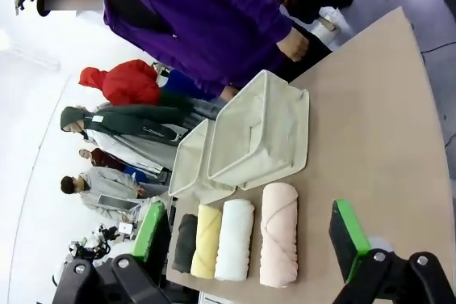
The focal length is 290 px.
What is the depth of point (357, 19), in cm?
190.4
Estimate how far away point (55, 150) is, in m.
4.623
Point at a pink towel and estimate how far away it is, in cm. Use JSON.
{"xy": [278, 268], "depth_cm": 52.6}
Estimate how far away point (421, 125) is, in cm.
43.0
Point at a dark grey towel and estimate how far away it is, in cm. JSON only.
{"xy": [186, 239], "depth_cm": 96.2}
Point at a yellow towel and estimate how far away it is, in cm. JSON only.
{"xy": [210, 216], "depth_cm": 85.6}
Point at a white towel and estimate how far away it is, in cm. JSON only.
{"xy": [232, 268], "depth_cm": 66.5}
